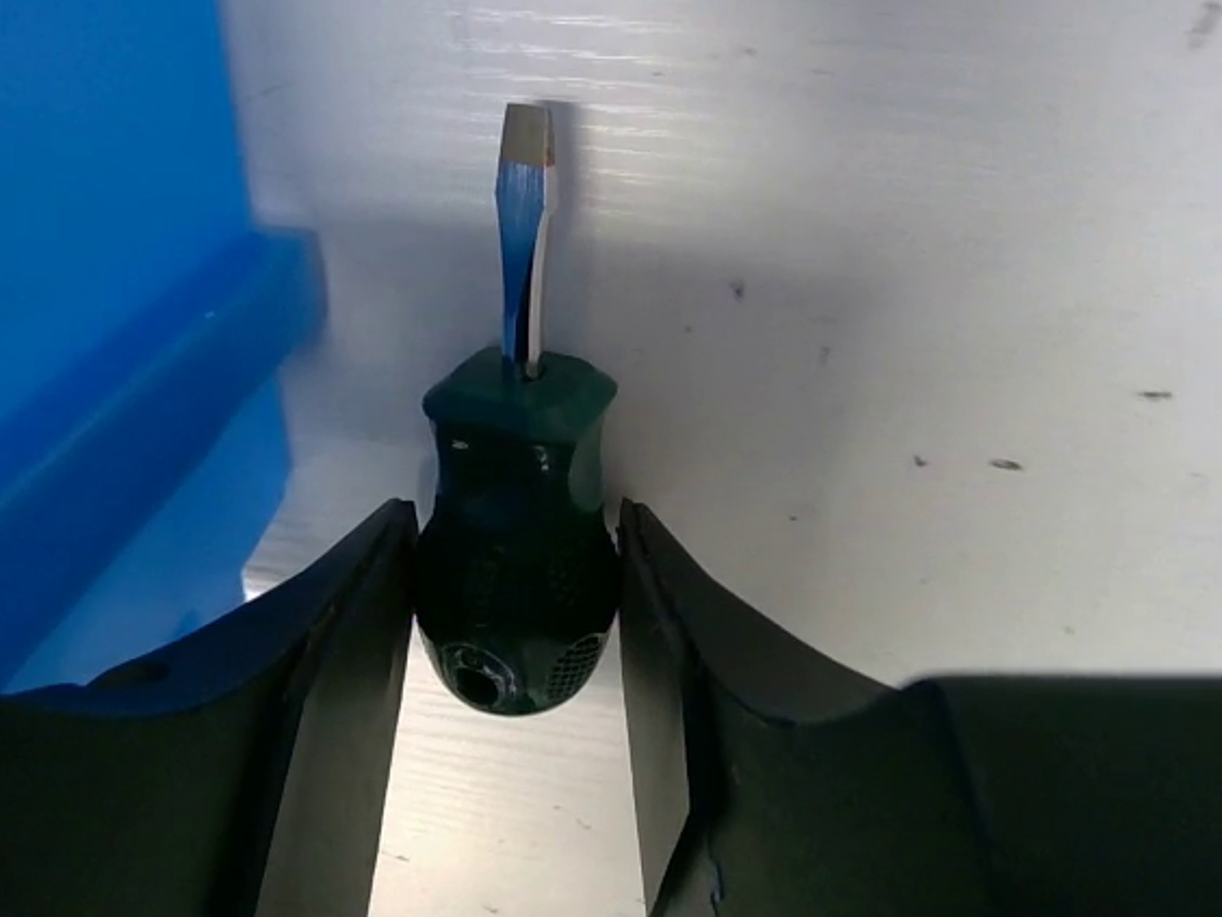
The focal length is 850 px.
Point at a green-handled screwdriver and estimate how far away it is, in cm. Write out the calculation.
Location: (518, 558)
Endpoints: (517, 105), (517, 714)
Apparent size = 714 - 105 = 609 px
Physical size ≈ 9.1 cm
Distance = focal length · physical size / apparent size = 850 · 9.1 / 609 = 12.7 cm
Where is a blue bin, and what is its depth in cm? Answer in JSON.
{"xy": [85, 319], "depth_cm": 9.1}
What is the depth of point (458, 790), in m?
0.212
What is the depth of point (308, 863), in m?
0.079
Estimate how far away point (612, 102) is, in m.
0.113
